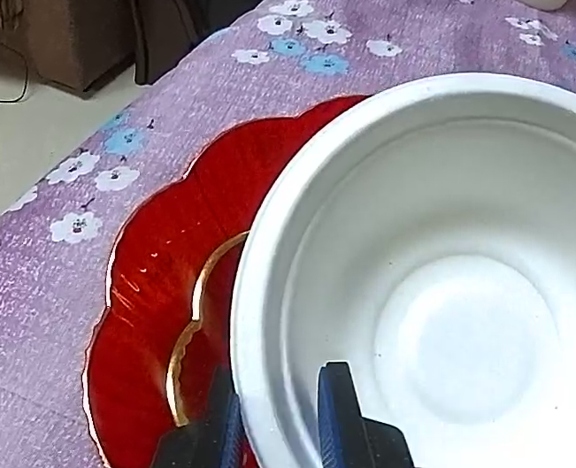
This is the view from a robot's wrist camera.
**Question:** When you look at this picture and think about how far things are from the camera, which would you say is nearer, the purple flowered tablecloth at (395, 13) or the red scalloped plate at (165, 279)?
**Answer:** The red scalloped plate sits closer.

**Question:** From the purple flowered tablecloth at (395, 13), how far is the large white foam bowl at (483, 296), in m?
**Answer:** Roughly 0.244 m in a straight line.

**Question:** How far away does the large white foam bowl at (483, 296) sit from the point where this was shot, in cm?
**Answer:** 15.9 cm or so.

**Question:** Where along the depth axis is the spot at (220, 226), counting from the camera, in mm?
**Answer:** The camera is 180 mm from the spot at (220, 226).

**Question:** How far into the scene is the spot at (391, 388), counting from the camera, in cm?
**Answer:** That's 14.9 cm.

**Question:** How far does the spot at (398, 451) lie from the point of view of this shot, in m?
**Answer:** I'd say 0.089 m.

